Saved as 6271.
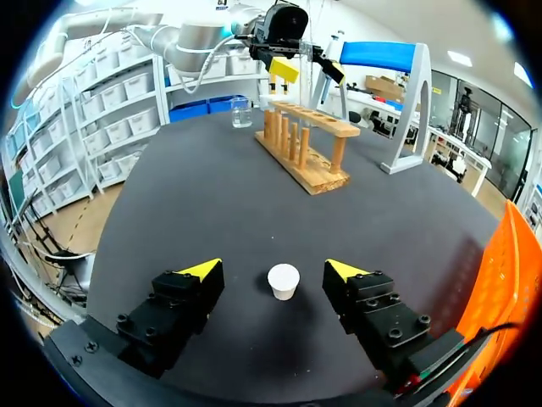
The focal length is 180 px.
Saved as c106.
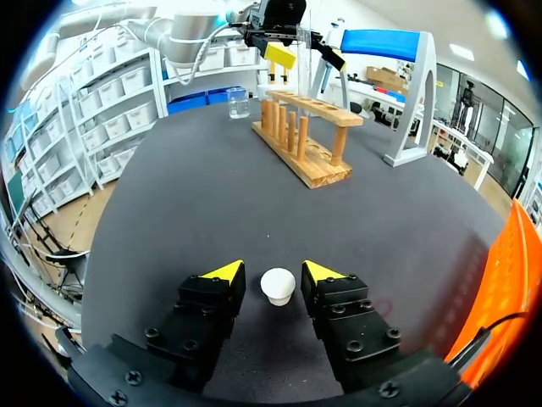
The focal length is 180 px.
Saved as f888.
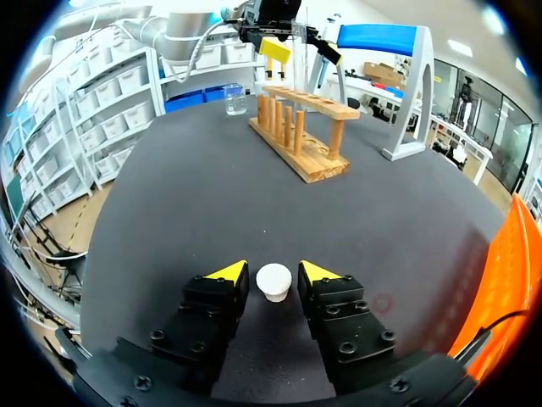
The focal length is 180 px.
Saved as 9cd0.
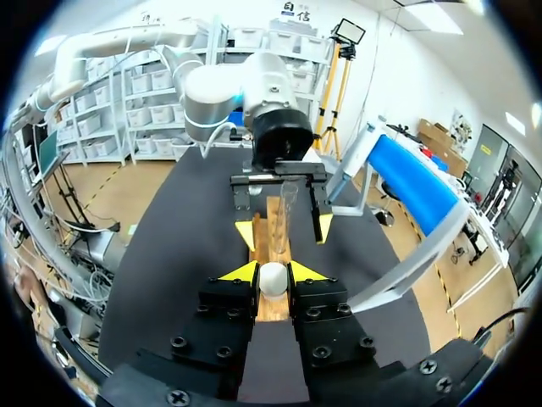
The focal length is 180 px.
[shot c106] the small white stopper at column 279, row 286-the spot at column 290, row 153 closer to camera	the small white stopper at column 279, row 286
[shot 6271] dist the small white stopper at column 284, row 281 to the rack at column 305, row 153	6.9 inches
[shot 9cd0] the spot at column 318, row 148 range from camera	74.2 inches
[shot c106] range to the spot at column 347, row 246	5.9 inches
